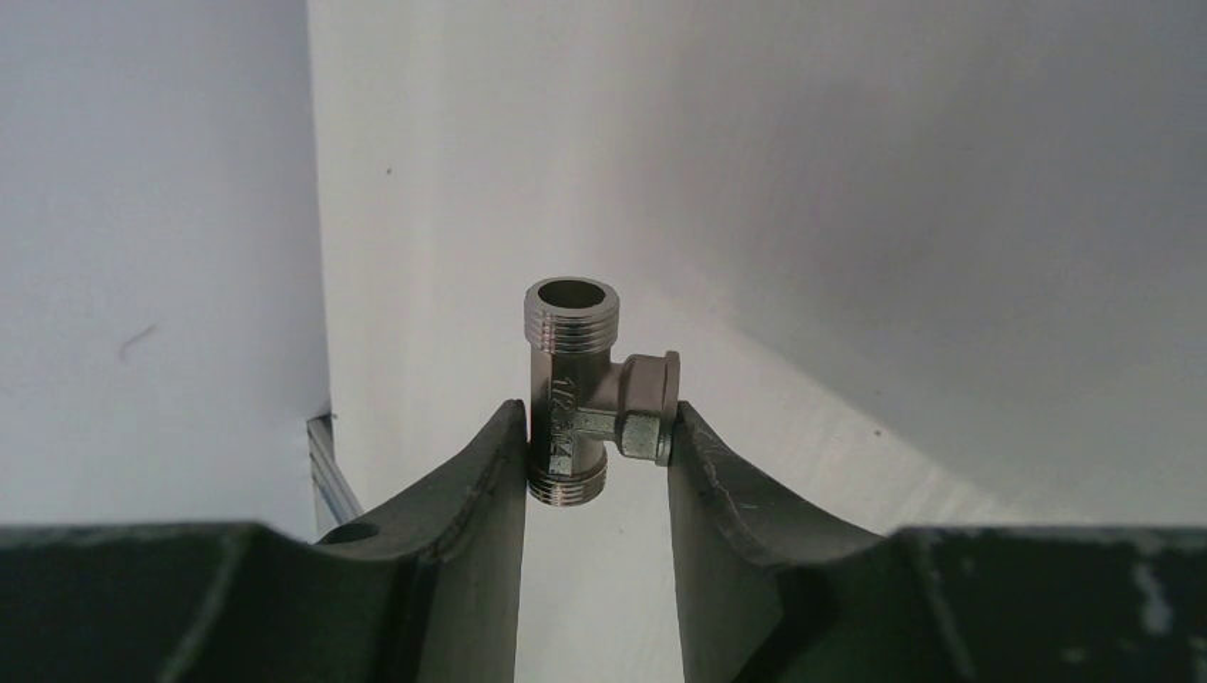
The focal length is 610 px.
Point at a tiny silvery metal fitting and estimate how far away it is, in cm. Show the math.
Location: (601, 399)
Edge pixels: (600, 284), (604, 477)
Apparent size = √((604 − 600)² + (477 − 284)²) = 193 px
Actual size ≈ 4.4 cm
Distance = focal length × actual size ÷ apparent size = 610 × 4.4 ÷ 193 = 13.9 cm
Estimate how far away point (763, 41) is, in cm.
14.0
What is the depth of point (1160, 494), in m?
0.102
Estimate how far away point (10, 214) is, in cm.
35.5
